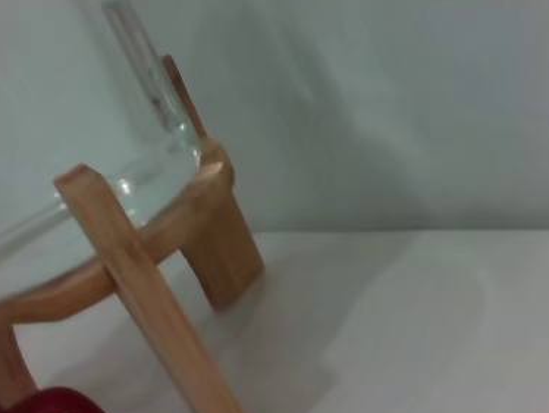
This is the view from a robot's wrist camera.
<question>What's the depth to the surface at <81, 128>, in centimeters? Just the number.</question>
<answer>36.0</answer>
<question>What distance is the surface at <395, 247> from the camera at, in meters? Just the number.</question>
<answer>0.503</answer>
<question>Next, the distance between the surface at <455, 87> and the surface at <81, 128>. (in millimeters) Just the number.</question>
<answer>189</answer>
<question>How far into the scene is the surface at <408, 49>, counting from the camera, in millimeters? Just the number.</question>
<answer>444</answer>
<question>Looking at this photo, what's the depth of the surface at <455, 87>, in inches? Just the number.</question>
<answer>17.3</answer>
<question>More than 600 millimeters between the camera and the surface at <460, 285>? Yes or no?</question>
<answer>no</answer>
